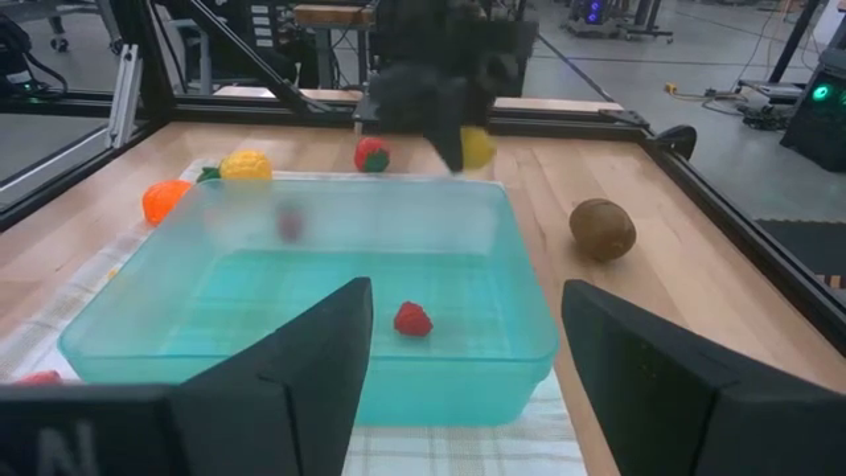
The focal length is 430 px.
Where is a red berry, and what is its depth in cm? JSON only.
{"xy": [413, 323], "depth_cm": 29.9}
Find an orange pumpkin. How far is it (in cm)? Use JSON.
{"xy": [163, 196], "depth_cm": 39.3}
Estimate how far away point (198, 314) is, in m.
0.321
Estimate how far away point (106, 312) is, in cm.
23.9
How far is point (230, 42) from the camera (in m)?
0.589
